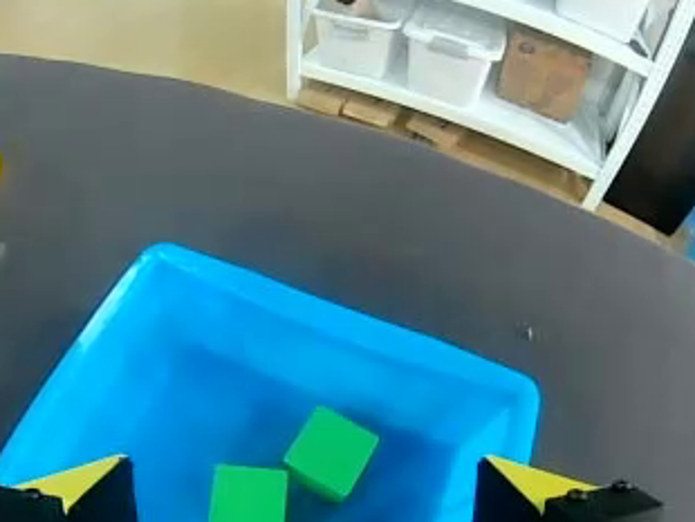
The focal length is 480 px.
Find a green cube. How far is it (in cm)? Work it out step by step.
Position in the image: (330, 453)
Edge pixels: (299, 435), (360, 472)
Apparent size = √((360 − 299)² + (472 − 435)²) = 71 px
Actual size ≈ 2.9 cm
Depth = focal length × actual size ÷ apparent size = 480 × 2.9 ÷ 71 = 19.6 cm
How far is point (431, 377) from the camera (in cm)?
17.8
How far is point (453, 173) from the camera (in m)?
0.334
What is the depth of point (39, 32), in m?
1.989
